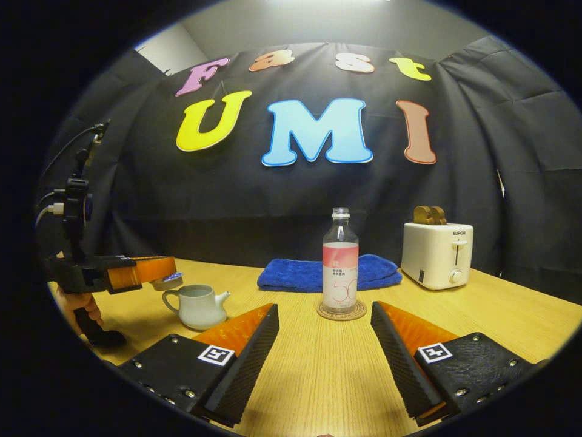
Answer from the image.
- distance from camera to the surface at (384, 173): 550 millimeters
- the surface at (474, 168) depth value: 498 millimeters
- distance from camera to the coaster at (342, 311): 275 millimeters
- estimated depth of the surface at (295, 289): 397 millimeters
